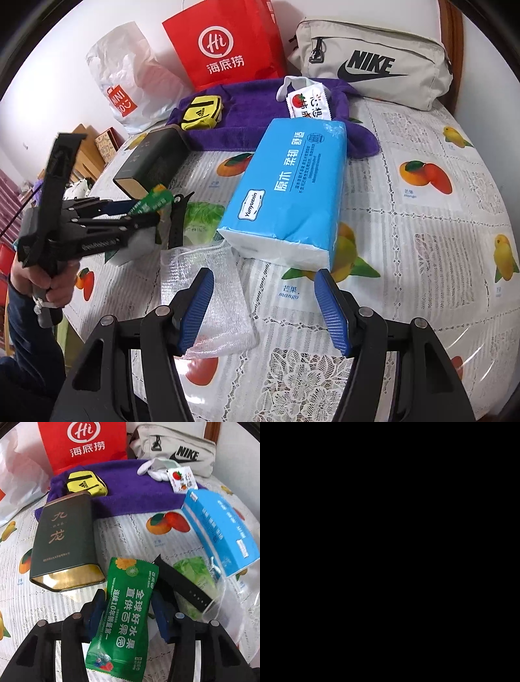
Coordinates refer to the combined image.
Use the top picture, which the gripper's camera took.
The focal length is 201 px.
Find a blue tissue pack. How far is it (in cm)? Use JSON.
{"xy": [292, 192], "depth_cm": 14.9}
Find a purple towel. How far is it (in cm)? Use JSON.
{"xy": [260, 107], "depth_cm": 34.8}
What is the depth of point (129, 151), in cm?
42.7
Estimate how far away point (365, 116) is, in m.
0.272
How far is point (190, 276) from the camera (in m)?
0.161
